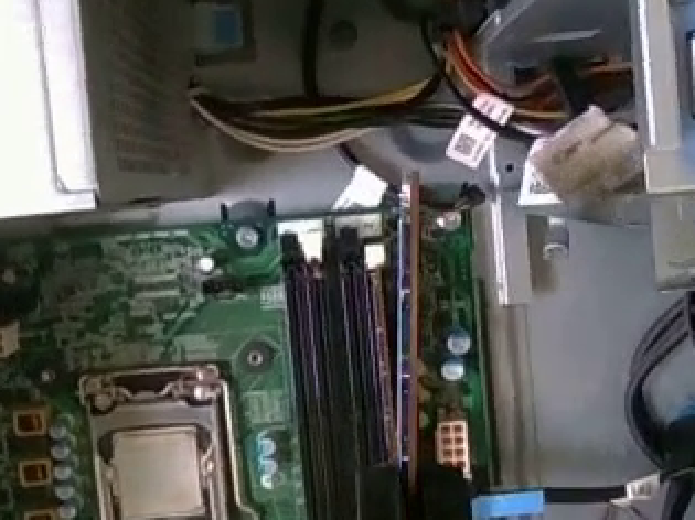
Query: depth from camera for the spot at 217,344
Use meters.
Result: 0.314 m.
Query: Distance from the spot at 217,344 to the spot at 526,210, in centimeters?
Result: 12.2 cm.
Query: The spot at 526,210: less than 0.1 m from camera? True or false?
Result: False.
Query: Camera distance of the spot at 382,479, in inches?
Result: 6.2 in.
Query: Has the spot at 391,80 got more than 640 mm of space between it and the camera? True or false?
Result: False.
